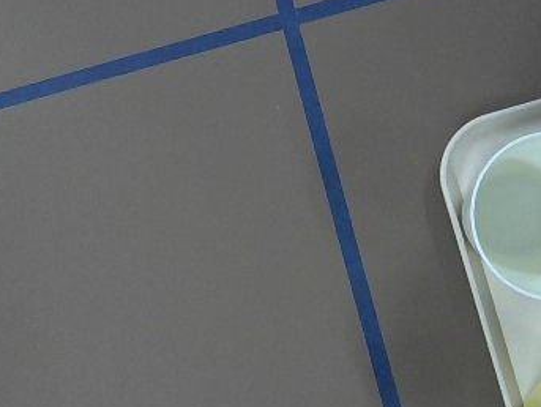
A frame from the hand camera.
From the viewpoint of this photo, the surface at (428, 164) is 42.3 cm away.
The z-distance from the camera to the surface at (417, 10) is 42.4 cm.
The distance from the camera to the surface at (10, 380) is 44.2 cm.
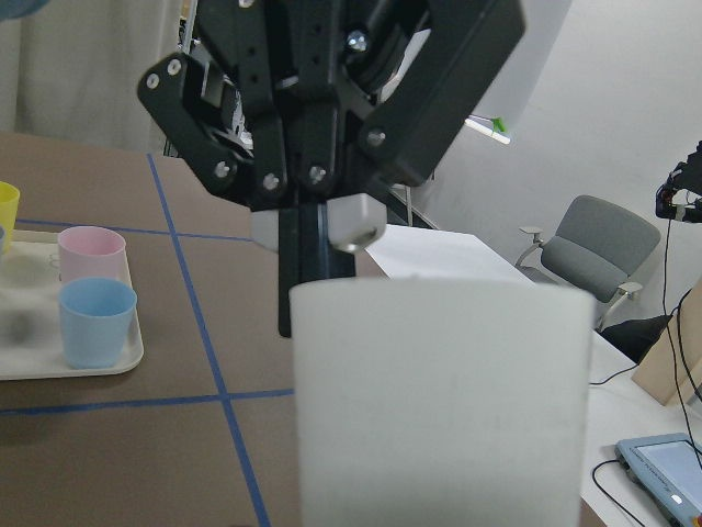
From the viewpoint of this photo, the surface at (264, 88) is 15.8 cm away.
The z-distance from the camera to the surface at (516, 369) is 11.4 cm.
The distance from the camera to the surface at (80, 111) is 160.2 cm.
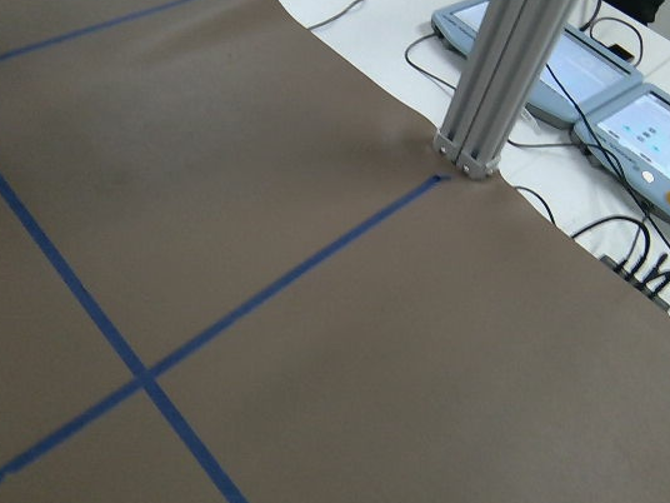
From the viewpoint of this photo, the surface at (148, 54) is 70.0 cm away.
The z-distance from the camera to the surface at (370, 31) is 99.5 cm.
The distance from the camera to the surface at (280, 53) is 73.6 cm.
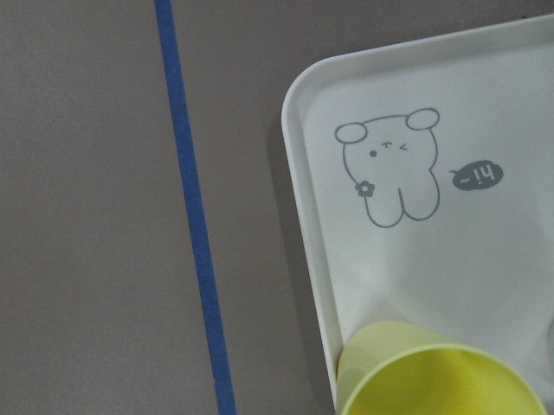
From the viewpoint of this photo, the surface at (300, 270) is 22.9 cm away.
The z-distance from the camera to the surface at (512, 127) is 22.7 cm.
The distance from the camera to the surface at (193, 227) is 23.2 cm.
